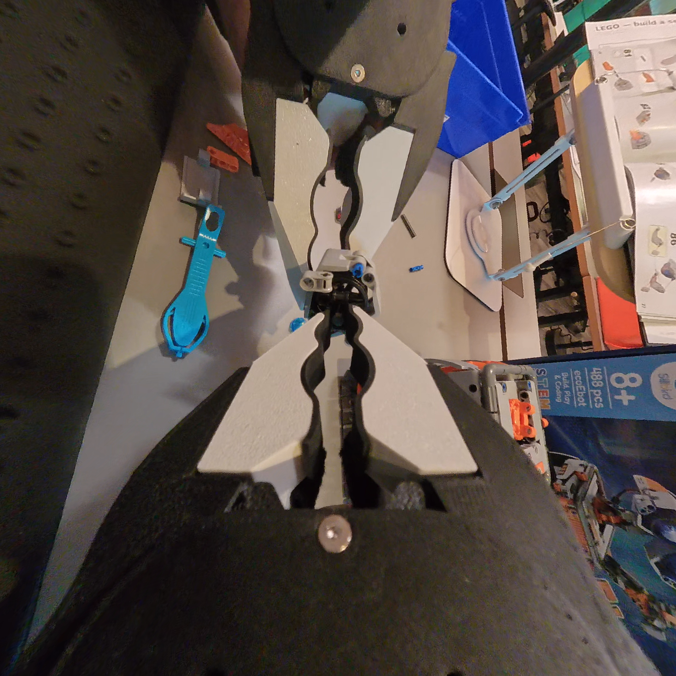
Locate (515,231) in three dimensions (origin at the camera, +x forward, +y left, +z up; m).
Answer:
(0.595, -0.374, 0.223)

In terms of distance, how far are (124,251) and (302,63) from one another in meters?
0.132

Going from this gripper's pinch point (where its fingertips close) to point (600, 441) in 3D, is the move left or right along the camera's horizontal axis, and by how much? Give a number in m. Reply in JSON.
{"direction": "right", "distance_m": 0.256}

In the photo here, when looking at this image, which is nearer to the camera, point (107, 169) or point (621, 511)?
point (107, 169)

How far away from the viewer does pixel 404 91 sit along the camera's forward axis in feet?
0.412

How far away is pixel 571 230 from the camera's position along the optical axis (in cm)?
159.2

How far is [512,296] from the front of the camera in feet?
1.751

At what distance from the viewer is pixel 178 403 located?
0.176 metres

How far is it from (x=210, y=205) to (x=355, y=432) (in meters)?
0.206

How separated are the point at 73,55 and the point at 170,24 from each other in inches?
3.08

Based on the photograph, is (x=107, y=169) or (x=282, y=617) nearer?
(x=282, y=617)

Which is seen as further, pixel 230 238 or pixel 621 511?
pixel 621 511

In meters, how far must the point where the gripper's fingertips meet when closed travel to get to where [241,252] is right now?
0.110

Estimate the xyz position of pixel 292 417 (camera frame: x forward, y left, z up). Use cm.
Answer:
(7.6, 1.2, -2.1)

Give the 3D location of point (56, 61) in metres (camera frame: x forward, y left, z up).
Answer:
(0.149, 0.148, 0.145)

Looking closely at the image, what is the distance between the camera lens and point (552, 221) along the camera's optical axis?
1649mm

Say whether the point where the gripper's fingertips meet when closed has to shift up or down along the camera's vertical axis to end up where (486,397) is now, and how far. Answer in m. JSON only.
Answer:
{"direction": "down", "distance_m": 0.054}

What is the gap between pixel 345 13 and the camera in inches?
4.35

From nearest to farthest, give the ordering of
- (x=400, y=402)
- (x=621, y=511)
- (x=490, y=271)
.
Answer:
(x=400, y=402)
(x=621, y=511)
(x=490, y=271)

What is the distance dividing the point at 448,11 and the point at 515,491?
6.93 inches

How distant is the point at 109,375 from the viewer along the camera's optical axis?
0.158 metres

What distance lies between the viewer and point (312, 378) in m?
0.099

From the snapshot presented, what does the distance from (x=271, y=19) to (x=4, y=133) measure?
13.5 centimetres

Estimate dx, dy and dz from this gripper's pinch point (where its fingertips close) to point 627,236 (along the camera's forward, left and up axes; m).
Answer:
(0.134, -0.292, 0.087)

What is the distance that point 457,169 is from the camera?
0.458m

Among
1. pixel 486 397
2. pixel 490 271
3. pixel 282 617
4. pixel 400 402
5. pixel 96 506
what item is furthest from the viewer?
pixel 490 271

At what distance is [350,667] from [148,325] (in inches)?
7.35
